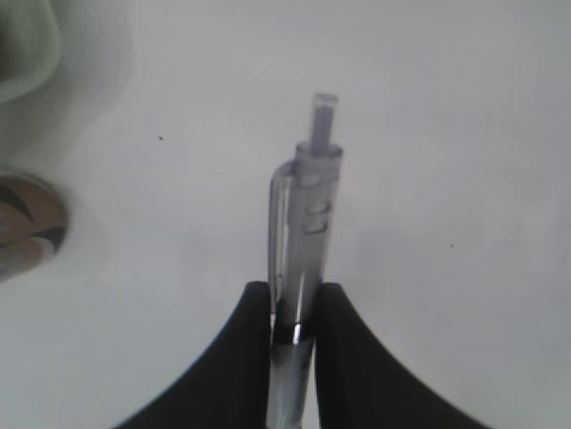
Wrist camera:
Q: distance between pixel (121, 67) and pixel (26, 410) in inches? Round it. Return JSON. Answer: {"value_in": 9}
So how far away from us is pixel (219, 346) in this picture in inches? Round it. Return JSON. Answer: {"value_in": 3}
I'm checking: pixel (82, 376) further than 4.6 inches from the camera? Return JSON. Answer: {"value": true}
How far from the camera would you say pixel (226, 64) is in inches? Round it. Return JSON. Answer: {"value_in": 10}
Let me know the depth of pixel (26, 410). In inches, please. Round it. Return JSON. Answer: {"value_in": 12}
